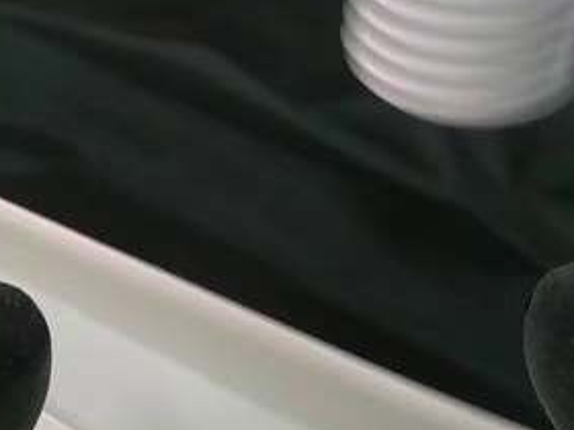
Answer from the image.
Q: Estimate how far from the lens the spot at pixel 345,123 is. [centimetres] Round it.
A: about 33 cm
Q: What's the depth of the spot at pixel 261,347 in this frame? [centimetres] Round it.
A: about 20 cm
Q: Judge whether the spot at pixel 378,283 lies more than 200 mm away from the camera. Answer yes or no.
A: yes
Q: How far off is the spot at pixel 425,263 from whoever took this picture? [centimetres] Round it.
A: about 25 cm
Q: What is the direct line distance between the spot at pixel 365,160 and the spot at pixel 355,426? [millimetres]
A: about 131 mm
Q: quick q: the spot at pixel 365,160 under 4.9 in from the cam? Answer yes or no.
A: no
